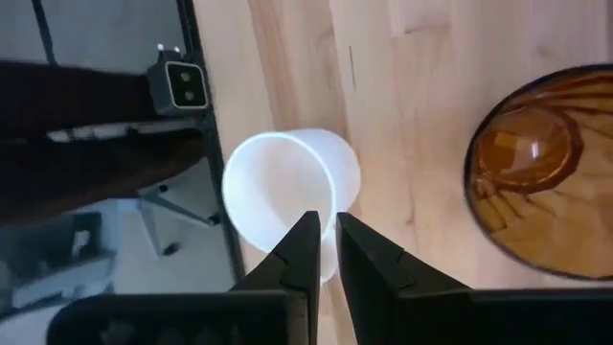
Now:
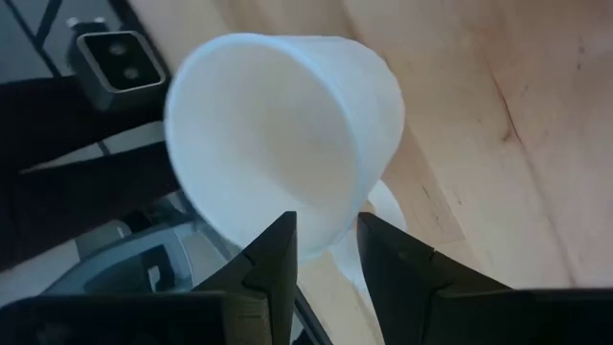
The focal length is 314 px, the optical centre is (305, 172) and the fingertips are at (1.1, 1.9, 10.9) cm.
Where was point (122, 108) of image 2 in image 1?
[172, 116]
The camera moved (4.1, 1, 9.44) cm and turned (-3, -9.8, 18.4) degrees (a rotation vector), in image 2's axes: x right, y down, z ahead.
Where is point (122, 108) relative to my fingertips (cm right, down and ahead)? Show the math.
Same point in image 1: (172, 116)
Lens distortion: small
With the camera's turn undone = (172, 116) rotated by (3, 9.8, -18.4) degrees = (218, 137)
Parallax in x = 218 - 122 = 96 px
Pixels from centre = 218 - 305 = -87 px
Depth = (focal length * move right - pixels from centre * move ahead) / parallax = (314 * 4.1 - (-87) * 9.44) / 96 = (1287.4 - (-821.28)) / 96 = 2108.68 / 96 = 22.0 cm
Right of the camera ≈ -13.0 cm
Down from the camera ≈ -4.5 cm
Offset = (right, down, depth) - fingertips = (-13.0, -4.5, 22.0) - (1.1, 1.9, 10.9) = (-14.1, -6.4, 11.1) cm
Would the fingertips close on that exact spot? no
